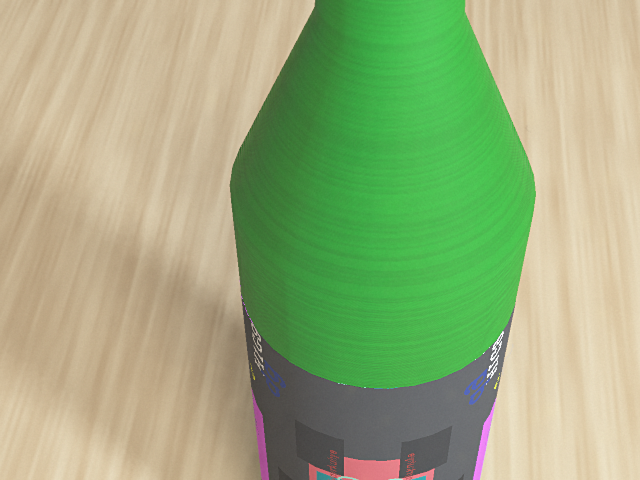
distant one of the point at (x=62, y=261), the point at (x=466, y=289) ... The point at (x=62, y=261).
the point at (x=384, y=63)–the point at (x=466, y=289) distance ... 6 cm.
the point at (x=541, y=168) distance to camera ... 53 cm.
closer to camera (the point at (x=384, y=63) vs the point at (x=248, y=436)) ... The point at (x=384, y=63).
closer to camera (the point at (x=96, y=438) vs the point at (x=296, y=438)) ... The point at (x=296, y=438).
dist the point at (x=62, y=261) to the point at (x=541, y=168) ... 23 cm.
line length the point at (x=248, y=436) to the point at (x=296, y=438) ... 13 cm.
